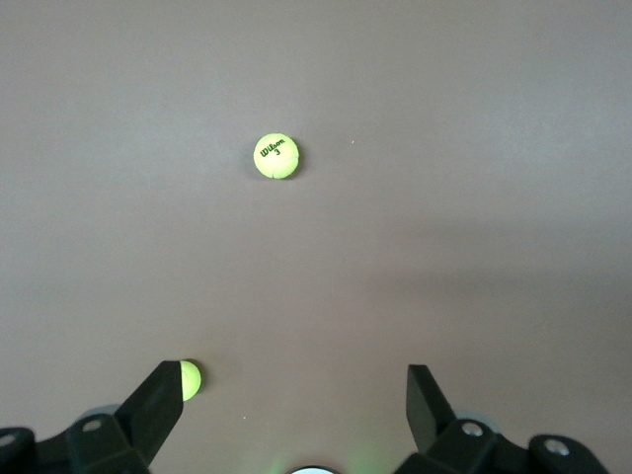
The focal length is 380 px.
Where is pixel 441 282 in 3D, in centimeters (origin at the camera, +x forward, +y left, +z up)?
(65.1, -20.9, -7.1)

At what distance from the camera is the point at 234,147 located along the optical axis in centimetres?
63.0

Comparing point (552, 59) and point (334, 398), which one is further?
point (334, 398)

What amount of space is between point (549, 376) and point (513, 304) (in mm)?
151

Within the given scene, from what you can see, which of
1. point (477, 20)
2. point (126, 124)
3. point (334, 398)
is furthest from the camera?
point (334, 398)

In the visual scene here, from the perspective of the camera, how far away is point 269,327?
2.222 feet

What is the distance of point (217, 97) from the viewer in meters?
0.618

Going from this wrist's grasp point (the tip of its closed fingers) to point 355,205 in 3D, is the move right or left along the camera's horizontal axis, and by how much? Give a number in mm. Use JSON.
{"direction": "right", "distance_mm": 72}

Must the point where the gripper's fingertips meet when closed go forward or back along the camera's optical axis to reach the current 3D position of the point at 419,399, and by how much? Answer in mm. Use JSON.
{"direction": "back", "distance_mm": 28}

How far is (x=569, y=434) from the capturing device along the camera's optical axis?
687 mm

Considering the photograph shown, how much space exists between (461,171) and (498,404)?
16.60 inches

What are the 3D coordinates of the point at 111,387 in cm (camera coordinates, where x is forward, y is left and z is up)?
(71.1, 38.9, -27.4)

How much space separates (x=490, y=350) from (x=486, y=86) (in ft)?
1.448

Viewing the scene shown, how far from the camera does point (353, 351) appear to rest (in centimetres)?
67.8

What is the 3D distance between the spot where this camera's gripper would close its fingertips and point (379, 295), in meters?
0.509

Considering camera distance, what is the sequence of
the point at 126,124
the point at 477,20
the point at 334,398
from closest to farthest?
the point at 477,20
the point at 126,124
the point at 334,398

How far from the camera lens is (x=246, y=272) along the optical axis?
663 millimetres

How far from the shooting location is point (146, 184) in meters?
0.646

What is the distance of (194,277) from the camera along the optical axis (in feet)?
2.194

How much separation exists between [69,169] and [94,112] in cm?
10.7

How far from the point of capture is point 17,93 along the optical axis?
630mm

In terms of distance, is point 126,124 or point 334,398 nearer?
point 126,124

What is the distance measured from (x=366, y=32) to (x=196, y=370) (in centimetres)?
63.2

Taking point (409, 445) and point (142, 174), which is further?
point (409, 445)

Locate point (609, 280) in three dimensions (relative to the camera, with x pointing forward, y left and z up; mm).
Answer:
(639, -490, -67)

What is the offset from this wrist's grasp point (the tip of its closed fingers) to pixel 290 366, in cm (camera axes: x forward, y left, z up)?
(52.3, 4.0, -16.4)

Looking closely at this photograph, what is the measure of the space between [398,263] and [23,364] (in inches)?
28.24
